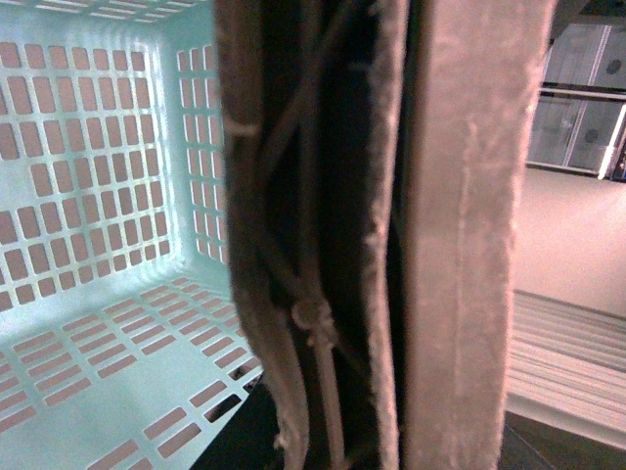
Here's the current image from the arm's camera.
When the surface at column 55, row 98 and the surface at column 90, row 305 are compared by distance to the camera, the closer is the surface at column 55, row 98.
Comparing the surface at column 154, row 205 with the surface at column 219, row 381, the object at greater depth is the surface at column 154, row 205.
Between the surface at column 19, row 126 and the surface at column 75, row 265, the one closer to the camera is the surface at column 19, row 126.
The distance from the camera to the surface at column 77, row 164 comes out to 0.279 meters.
